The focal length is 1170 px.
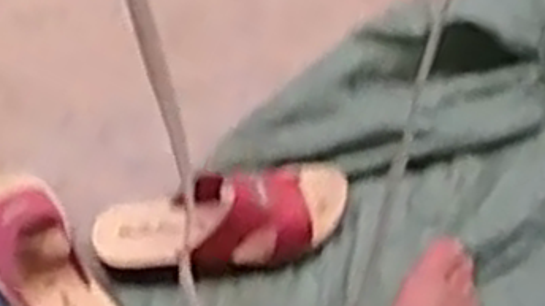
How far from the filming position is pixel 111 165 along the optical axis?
1121 millimetres

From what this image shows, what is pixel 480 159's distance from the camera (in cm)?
111.6

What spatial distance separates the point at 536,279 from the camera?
102.2 centimetres

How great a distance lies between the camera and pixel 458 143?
3.616 ft

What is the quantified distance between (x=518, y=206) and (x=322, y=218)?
175mm

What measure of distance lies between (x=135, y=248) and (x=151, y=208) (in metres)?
0.039

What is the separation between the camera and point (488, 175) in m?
1.089

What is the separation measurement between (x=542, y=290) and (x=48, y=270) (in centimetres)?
43.2

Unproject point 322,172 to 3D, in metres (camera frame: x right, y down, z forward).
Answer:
(0.047, 0.018, 1.094)

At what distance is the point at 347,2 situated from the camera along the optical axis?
1.272 metres

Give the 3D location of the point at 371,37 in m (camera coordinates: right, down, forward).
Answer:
(0.095, -0.111, 1.124)

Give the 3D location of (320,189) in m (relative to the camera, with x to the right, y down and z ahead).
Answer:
(0.044, 0.034, 1.075)

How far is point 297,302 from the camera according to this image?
101.6 centimetres

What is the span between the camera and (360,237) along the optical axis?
3.473 feet

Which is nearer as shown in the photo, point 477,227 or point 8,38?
point 477,227

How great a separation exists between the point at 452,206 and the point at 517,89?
0.143 meters

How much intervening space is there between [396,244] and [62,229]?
303 mm

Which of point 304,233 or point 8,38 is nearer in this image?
point 304,233

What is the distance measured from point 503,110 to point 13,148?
0.474m

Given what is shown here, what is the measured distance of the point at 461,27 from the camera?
1.111m
